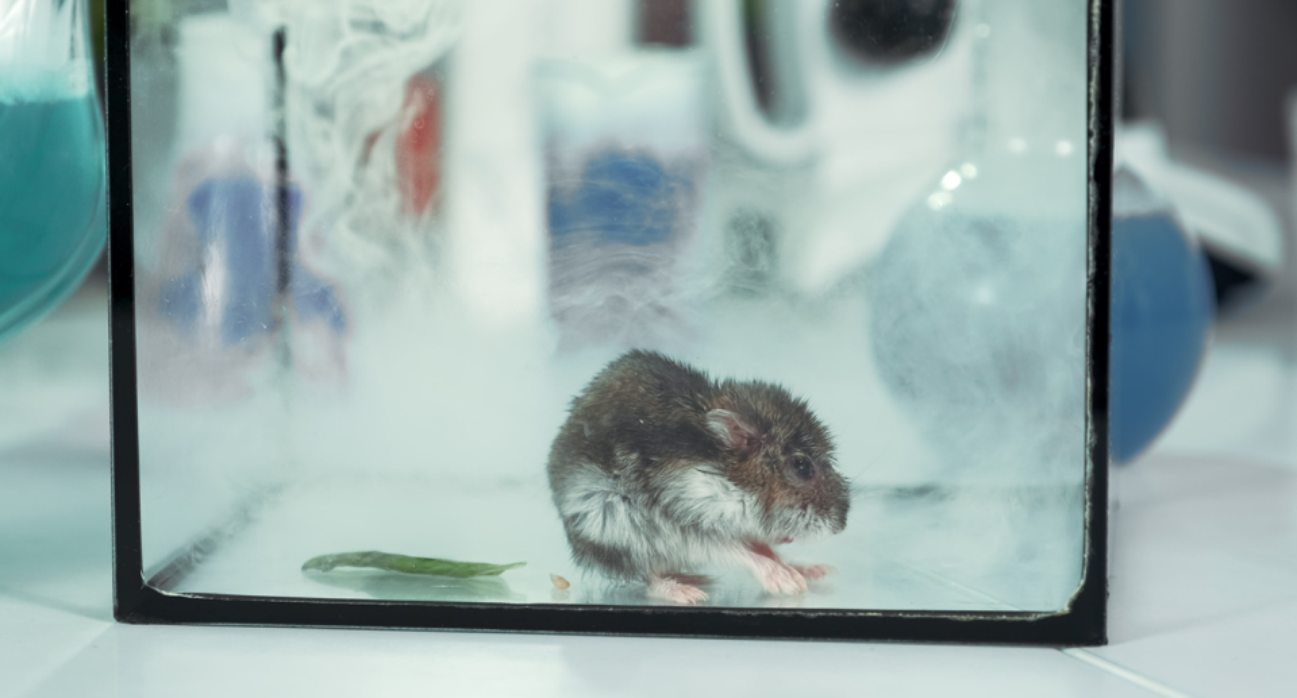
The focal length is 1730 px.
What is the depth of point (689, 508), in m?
0.425
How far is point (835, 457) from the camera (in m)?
0.432
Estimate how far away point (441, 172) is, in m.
0.435
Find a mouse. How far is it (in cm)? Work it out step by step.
Pixel: (693, 477)
Edge pixels: (550, 452), (847, 504)
Apparent span = √((847 − 550)² + (504 − 452)²) = 302 px
Physical span ≈ 7.4 cm
Distance from the camera = focal length × physical span ÷ apparent span = 1730 × 7.4 ÷ 302 = 42.4 cm
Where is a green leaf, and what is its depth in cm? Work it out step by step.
Pixel: (407, 565)
Edge pixels: (307, 562), (523, 565)
Apparent span = √((523 − 307)² + (565 − 562)²) = 216 px
Physical span ≈ 5.5 cm
Distance from the camera = focal length × physical span ÷ apparent span = 1730 × 5.5 ÷ 216 = 44.1 cm
